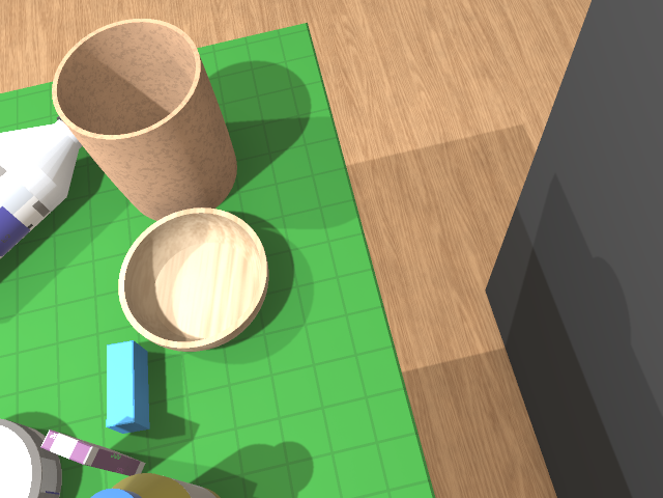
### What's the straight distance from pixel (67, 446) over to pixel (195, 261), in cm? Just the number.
17.0

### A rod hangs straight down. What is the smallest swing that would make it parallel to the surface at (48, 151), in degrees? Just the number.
39

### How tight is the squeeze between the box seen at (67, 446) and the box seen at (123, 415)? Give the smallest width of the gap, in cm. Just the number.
1.2

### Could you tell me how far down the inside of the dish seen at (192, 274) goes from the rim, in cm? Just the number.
2.9

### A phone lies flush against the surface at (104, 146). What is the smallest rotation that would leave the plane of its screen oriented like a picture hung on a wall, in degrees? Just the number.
0

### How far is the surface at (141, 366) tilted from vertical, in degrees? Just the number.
0

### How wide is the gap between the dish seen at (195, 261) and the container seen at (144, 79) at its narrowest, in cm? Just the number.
0.6

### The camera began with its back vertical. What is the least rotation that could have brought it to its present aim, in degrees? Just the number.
65

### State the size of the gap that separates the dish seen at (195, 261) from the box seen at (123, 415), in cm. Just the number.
0.6

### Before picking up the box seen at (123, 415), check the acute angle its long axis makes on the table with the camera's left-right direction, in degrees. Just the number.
81

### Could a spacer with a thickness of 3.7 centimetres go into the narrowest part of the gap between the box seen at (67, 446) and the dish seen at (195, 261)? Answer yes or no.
yes

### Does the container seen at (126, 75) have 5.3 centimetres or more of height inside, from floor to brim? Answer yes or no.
yes

